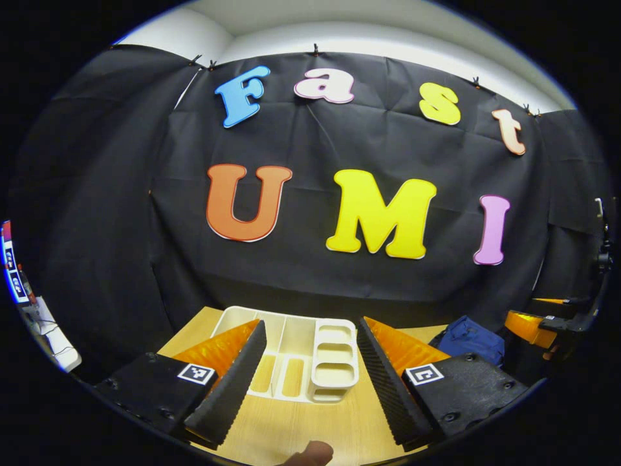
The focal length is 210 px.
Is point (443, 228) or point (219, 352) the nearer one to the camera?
point (219, 352)

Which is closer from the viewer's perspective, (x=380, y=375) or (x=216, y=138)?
(x=380, y=375)

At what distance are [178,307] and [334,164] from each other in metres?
0.926

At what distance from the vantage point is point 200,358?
7.4 cm

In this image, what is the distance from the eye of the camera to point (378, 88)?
1.744ft

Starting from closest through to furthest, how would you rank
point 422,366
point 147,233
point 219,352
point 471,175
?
point 422,366
point 219,352
point 471,175
point 147,233

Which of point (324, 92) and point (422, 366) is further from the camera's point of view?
point (324, 92)

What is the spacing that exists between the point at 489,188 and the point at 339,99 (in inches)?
24.84

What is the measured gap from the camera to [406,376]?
0.058m

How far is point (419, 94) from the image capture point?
1.647ft

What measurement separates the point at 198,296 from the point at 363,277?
2.147 ft

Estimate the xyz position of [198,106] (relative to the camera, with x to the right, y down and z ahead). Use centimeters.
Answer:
(-49.9, -63.2, 63.5)

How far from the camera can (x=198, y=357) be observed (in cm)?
7.5

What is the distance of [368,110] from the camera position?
1.807 ft

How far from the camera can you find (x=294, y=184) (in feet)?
2.034

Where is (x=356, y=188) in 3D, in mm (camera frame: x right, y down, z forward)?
(134, -151, 582)

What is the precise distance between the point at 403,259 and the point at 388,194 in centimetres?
23.1

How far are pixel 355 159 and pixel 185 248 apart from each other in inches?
27.63

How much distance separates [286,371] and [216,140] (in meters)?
0.895

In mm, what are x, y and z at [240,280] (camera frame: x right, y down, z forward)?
(-247, 188, 672)

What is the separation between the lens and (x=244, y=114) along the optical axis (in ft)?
2.035

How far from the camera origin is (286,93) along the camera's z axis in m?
0.589

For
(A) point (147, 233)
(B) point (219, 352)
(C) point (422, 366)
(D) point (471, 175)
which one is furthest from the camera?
(A) point (147, 233)
